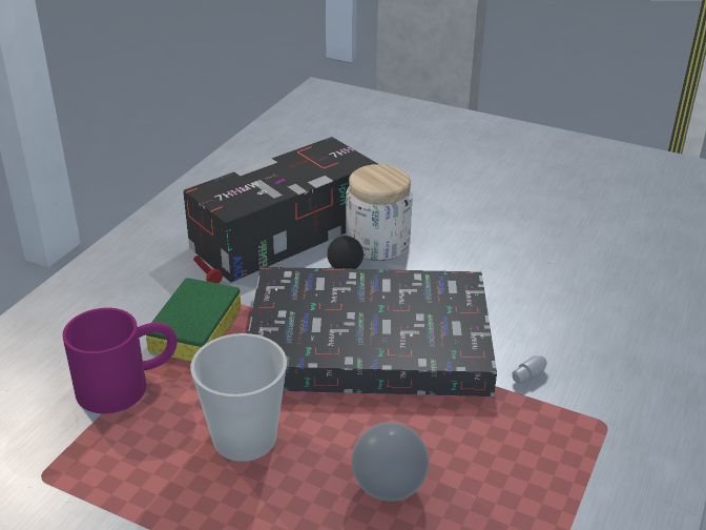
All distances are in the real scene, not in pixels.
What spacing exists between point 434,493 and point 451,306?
23.5cm

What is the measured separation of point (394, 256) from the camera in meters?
1.111

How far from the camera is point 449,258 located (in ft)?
3.683

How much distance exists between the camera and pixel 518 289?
42.18 inches

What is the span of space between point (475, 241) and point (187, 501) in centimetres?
50.9

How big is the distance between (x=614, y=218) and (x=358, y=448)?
1.863ft

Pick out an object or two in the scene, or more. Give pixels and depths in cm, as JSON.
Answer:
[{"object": "sponge", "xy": [195, 317], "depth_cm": 97.6}, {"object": "book", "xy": [378, 330], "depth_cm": 95.8}, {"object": "plug", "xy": [530, 369], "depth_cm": 93.4}, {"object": "mug", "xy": [115, 367], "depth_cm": 87.1}]

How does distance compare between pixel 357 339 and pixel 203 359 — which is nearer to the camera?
pixel 203 359

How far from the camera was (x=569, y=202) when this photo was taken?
123.2 centimetres

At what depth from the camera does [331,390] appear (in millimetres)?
925

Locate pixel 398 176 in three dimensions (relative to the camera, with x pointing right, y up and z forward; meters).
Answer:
(0.054, 0.104, 1.094)

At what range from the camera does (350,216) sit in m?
1.097

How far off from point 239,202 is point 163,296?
0.136 meters

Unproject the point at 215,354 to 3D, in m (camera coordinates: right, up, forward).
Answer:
(-0.125, -0.082, 0.852)

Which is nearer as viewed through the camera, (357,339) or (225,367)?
(225,367)

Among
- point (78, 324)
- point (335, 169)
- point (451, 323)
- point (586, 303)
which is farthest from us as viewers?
point (335, 169)

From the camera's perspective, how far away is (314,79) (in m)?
1.552

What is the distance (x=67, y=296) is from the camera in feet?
3.455
